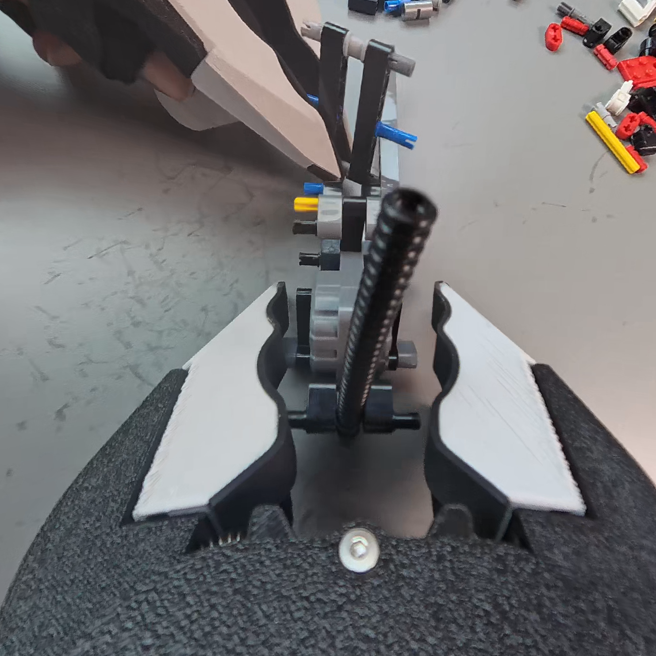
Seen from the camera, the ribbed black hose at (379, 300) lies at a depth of 6 centimetres.
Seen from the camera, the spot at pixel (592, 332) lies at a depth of 15 centimetres.
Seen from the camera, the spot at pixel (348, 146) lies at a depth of 15 centimetres.
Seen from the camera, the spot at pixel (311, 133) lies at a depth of 14 centimetres.
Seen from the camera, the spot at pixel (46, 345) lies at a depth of 16 centimetres.
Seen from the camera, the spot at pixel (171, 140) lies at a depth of 18 centimetres.
